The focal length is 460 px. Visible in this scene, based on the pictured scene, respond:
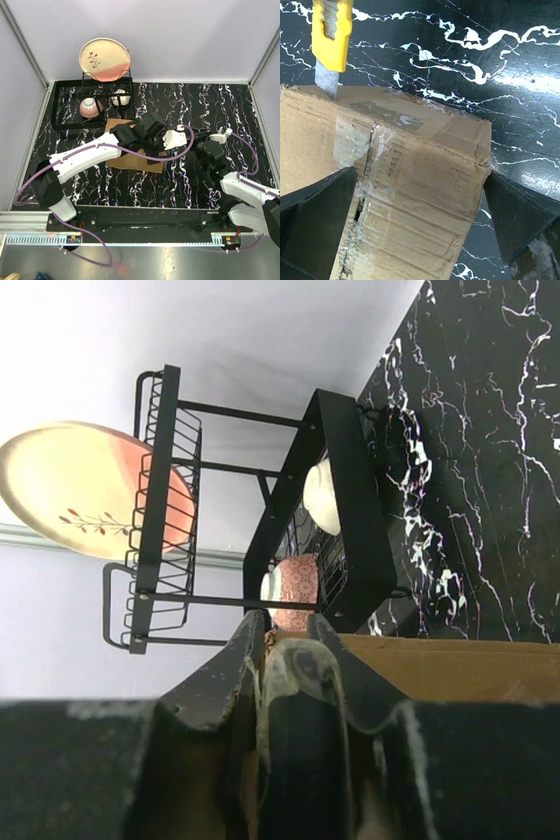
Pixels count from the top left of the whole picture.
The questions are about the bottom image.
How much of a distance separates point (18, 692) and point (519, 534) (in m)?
0.806

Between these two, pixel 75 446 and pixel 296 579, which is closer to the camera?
pixel 75 446

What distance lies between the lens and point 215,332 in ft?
1.779

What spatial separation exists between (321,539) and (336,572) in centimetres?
8.6

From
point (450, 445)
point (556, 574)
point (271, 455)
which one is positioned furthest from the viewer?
point (271, 455)

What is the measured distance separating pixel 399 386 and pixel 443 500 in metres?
0.175

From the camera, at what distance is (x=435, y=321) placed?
442 millimetres

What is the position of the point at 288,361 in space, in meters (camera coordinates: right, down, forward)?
(0.010, -0.251, 0.578)

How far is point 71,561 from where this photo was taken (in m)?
0.906

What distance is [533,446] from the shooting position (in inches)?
11.76

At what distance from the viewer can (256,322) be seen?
0.533 meters

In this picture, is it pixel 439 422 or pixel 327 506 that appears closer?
pixel 439 422

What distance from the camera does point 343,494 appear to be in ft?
1.496

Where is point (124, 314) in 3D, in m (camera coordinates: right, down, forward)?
(-0.176, -0.278, 0.520)

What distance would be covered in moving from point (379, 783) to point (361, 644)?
0.173 m

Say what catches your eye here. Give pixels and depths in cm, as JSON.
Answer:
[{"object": "express box", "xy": [463, 671], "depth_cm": 22.2}]

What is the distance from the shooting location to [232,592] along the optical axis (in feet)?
3.178

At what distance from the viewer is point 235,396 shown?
0.623m
